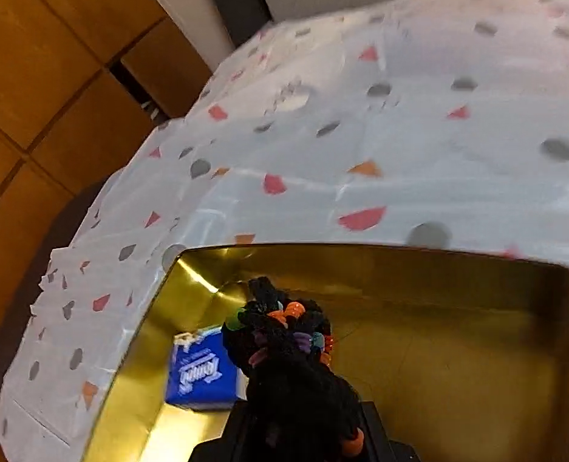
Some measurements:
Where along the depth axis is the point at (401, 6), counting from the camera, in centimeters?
57.9 cm
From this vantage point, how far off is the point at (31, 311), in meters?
0.538 m
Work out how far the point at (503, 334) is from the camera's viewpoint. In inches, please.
6.9 in
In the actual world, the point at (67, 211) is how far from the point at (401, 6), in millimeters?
815 mm
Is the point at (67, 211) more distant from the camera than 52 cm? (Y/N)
Y
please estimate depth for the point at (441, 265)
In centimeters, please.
18.0 cm
